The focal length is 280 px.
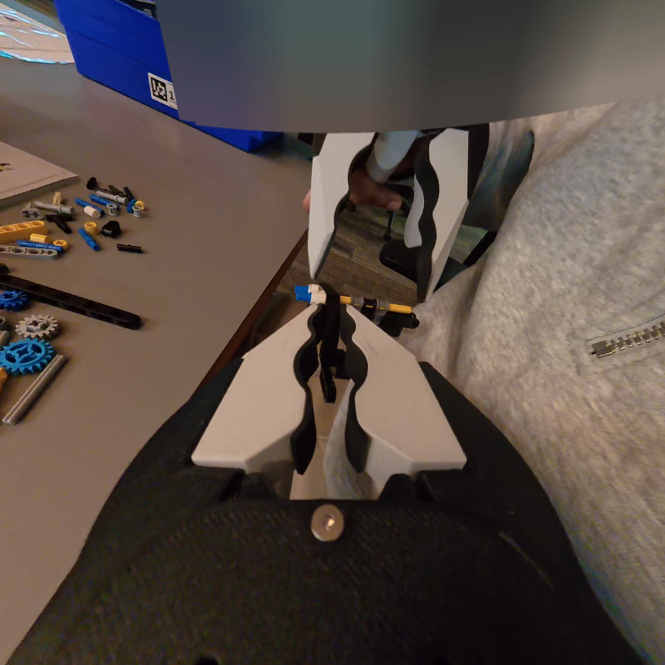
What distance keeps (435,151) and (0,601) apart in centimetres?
27.5

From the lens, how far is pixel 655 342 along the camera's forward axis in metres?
0.096

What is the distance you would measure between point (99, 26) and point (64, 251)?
38.4cm

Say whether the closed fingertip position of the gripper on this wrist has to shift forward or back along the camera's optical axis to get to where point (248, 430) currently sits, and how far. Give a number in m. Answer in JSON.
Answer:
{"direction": "back", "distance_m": 0.082}

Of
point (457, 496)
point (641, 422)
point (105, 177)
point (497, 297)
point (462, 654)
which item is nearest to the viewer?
point (462, 654)

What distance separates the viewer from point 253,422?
0.073 meters

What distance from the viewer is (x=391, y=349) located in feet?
0.328

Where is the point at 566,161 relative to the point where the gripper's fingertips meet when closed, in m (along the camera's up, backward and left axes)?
(0.093, -0.022, -0.147)

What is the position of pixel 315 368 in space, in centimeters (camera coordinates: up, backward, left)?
(-1.4, -10.9, 0.7)

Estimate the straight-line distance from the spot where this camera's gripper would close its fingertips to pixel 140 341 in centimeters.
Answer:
13.0

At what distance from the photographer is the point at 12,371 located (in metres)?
0.142

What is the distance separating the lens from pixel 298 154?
0.518 meters

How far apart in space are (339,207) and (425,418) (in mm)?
124

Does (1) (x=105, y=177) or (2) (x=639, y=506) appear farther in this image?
(1) (x=105, y=177)

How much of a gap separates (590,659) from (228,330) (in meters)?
0.212

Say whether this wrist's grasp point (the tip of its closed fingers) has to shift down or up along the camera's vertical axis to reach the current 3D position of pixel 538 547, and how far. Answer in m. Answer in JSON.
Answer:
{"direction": "down", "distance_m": 0.053}

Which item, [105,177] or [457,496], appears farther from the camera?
[105,177]

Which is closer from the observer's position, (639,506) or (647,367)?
(639,506)

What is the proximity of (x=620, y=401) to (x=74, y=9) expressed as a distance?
0.660 m

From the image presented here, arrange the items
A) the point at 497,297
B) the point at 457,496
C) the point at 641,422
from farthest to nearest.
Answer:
the point at 497,297 > the point at 641,422 > the point at 457,496

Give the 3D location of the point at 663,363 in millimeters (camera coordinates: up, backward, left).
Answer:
(-10, -90, -107)

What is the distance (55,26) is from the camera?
1.656ft

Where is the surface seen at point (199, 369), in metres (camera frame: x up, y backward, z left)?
(-0.024, -0.184, 0.087)

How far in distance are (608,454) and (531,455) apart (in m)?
0.022

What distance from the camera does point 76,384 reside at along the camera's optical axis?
0.153m

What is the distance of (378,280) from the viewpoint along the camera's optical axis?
165.1 centimetres

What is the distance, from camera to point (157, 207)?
27.5 centimetres
